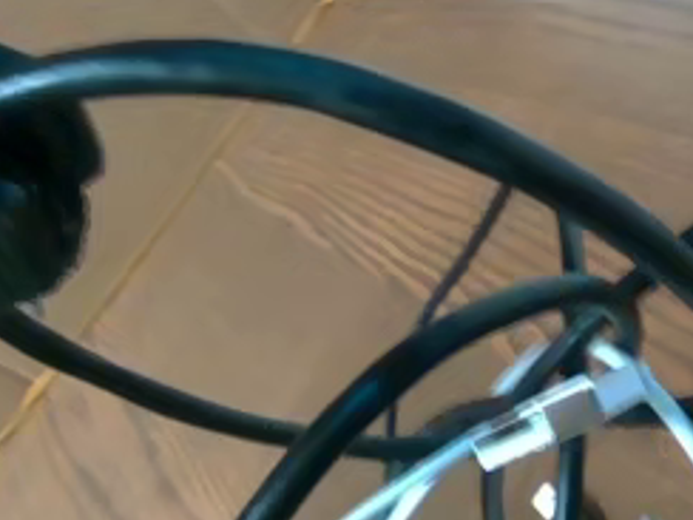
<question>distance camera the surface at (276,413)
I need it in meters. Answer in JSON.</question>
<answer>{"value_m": 0.582}</answer>
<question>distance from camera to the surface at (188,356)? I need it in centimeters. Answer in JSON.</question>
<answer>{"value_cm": 71.5}</answer>
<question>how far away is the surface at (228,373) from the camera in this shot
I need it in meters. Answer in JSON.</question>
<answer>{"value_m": 0.656}</answer>
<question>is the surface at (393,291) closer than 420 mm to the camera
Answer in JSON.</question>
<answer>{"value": false}</answer>
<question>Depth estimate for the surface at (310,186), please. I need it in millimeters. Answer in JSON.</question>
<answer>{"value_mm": 721}</answer>
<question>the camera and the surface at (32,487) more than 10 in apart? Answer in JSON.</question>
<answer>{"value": true}</answer>
